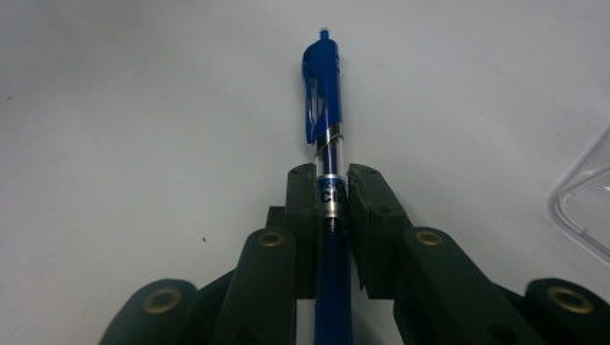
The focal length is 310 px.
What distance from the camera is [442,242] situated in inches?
2.65

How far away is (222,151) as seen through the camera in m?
0.13

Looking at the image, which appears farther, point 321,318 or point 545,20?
point 545,20

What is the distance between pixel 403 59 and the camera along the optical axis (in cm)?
13.9

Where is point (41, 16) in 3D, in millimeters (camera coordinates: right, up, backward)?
(-144, 85, -170)

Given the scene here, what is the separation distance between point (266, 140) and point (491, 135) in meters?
0.09

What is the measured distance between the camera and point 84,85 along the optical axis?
0.481 ft

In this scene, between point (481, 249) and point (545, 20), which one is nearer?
point (481, 249)

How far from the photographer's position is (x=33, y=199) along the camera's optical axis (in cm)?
12.3

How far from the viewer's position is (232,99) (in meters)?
0.14

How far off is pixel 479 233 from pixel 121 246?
0.414 ft

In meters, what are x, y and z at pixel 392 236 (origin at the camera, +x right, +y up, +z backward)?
(0.020, -0.015, -0.073)

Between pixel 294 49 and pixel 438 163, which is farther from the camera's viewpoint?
pixel 294 49

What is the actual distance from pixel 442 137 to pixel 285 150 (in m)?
0.06

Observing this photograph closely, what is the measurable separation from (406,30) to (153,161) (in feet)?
0.42

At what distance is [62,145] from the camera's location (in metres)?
0.13

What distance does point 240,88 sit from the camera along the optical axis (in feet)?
0.46

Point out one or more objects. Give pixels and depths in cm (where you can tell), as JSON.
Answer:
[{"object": "blue pen", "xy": [324, 101], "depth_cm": 10.4}, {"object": "clear box", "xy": [586, 200]}]
